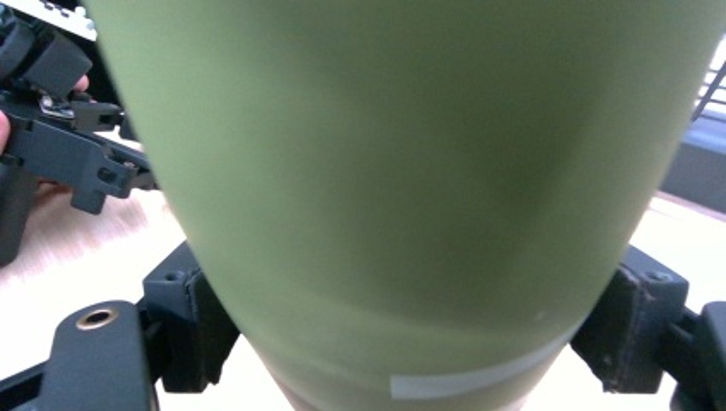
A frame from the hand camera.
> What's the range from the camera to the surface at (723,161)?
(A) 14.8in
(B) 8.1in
(B) 8.1in
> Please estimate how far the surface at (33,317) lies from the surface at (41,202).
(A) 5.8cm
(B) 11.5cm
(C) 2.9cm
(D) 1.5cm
(B) 11.5cm
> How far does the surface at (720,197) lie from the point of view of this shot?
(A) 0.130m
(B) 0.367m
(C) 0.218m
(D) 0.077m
(C) 0.218m
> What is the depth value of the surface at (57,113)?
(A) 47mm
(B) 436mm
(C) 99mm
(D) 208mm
(D) 208mm
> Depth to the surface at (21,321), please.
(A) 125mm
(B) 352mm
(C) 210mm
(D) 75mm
(C) 210mm
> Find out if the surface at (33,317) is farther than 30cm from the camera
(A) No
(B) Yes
(A) No
